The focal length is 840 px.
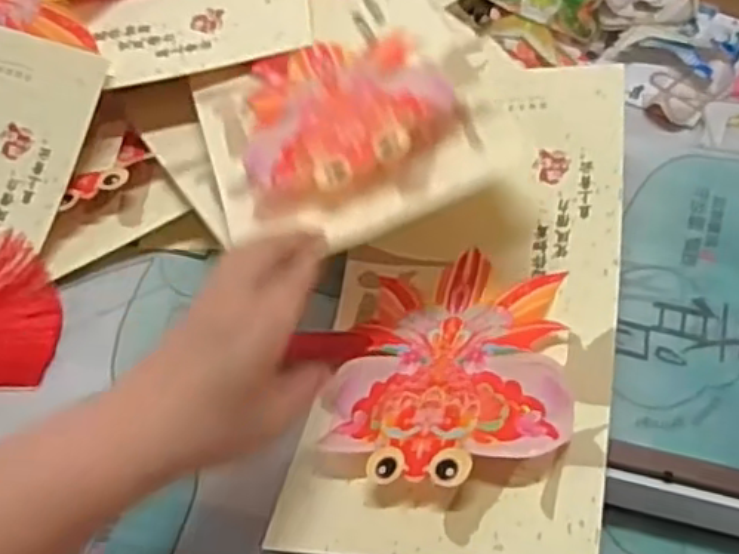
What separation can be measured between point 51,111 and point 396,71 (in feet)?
0.792

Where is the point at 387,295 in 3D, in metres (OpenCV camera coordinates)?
(0.011, 0.011, 0.517)

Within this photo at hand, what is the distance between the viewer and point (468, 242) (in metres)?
0.523

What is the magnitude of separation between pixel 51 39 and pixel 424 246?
296 mm

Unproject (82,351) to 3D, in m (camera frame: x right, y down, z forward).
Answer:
(-0.181, 0.047, 0.540)

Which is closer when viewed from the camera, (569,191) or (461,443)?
(461,443)

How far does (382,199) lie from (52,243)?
0.247 metres

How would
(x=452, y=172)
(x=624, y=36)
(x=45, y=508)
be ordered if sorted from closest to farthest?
(x=45, y=508) < (x=452, y=172) < (x=624, y=36)

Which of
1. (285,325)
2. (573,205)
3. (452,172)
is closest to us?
(285,325)

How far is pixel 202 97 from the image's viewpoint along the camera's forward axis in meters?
0.575

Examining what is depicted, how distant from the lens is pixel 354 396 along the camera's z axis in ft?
1.579

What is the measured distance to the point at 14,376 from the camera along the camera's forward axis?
52.9 cm

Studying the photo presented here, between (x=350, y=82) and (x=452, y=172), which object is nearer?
(x=452, y=172)

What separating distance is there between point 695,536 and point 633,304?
15.1 centimetres

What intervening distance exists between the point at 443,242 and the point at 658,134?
0.217 meters

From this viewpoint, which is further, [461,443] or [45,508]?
[461,443]

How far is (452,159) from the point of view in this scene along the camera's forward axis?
461 mm

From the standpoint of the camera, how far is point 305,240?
0.426 m

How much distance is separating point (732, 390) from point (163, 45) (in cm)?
43.7

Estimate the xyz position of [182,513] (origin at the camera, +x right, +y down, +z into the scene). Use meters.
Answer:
(-0.101, 0.128, 0.466)

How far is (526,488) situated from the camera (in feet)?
1.346

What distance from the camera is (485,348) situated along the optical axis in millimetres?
455

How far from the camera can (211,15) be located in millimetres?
594
